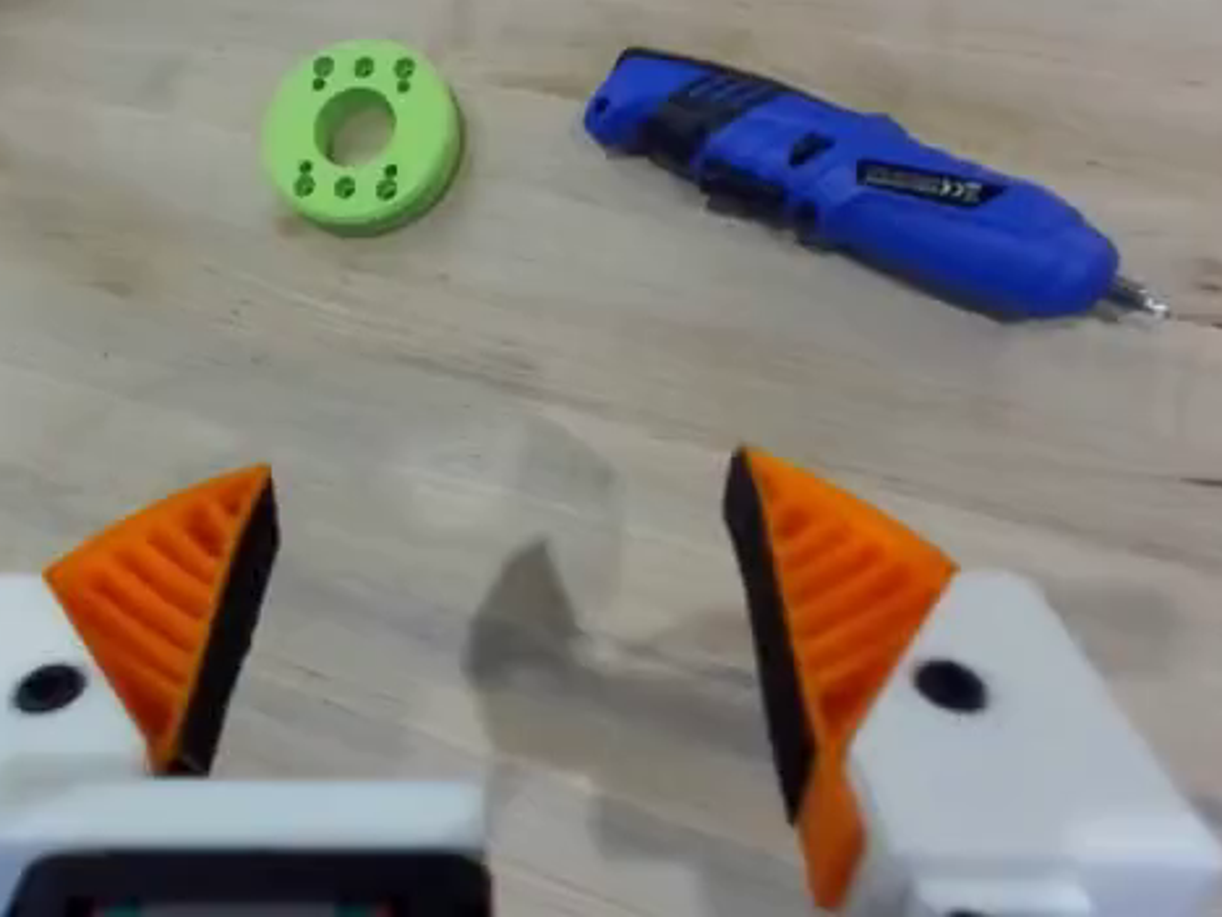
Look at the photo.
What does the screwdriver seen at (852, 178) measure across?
approx. 5.1 centimetres

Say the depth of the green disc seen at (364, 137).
approx. 44.4 centimetres

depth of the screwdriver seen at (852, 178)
approx. 35.8 centimetres

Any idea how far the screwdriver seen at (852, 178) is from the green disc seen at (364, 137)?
approx. 21.5 centimetres

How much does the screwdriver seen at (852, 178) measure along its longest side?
approx. 23.3 centimetres

